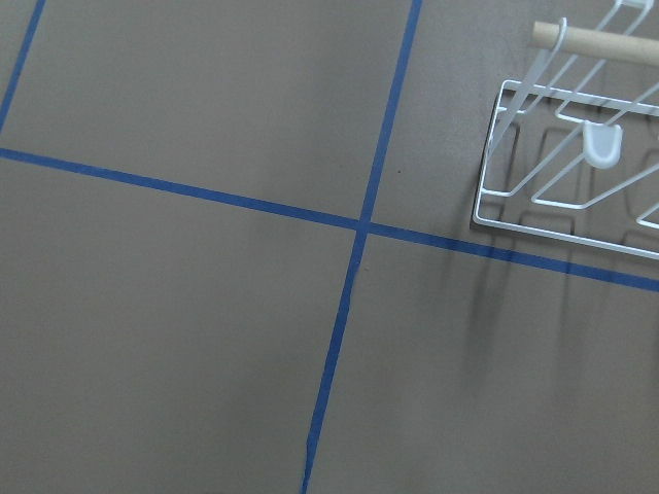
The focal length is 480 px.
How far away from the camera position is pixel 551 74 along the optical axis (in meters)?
0.43

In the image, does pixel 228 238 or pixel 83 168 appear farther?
pixel 83 168

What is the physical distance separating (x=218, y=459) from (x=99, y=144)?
322 mm

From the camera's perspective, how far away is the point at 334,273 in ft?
1.40

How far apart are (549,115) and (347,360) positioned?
28.2cm

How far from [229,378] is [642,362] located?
34.4 centimetres

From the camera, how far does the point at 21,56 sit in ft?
1.66

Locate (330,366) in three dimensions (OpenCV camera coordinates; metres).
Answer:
(-0.001, 0.105, 0.411)

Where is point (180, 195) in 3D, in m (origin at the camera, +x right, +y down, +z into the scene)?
(-0.143, -0.048, 0.455)

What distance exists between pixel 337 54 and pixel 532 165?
0.694 feet

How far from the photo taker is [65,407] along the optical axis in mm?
431

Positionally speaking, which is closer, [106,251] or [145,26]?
[106,251]

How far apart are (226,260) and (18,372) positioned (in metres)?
0.22

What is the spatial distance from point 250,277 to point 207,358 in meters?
0.08

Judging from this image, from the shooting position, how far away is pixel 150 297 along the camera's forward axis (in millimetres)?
440

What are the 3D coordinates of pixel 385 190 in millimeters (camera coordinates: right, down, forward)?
(50, -50, 433)

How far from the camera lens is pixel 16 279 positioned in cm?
45.9

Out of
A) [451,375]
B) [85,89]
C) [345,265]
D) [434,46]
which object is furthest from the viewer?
[85,89]

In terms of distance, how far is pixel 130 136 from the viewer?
47.3 centimetres

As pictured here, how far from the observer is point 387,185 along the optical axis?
1.424 ft

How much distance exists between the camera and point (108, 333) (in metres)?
0.44

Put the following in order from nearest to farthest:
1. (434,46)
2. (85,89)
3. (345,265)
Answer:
1. (345,265)
2. (434,46)
3. (85,89)

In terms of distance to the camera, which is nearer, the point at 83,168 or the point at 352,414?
the point at 352,414
